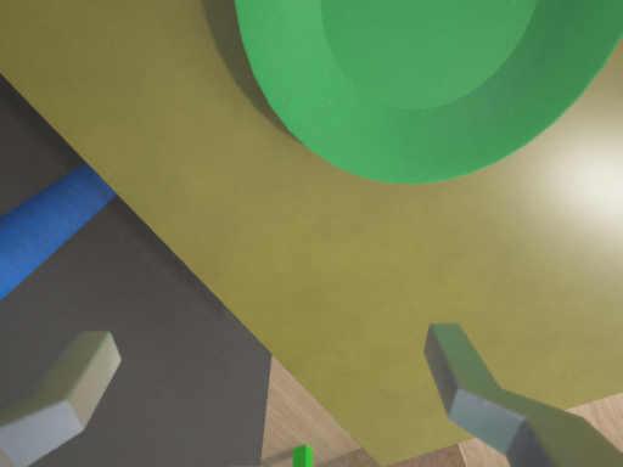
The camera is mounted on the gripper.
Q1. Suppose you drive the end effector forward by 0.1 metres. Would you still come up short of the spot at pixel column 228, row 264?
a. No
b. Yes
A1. b. Yes

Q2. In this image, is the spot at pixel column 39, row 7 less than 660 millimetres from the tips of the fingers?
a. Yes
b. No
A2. a. Yes

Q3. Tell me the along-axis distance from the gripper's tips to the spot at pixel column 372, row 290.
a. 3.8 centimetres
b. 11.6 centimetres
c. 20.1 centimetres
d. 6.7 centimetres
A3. c. 20.1 centimetres

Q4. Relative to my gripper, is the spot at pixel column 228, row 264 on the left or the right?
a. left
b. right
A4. a. left

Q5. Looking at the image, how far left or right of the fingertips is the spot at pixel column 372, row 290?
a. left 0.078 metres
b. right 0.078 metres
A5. b. right 0.078 metres

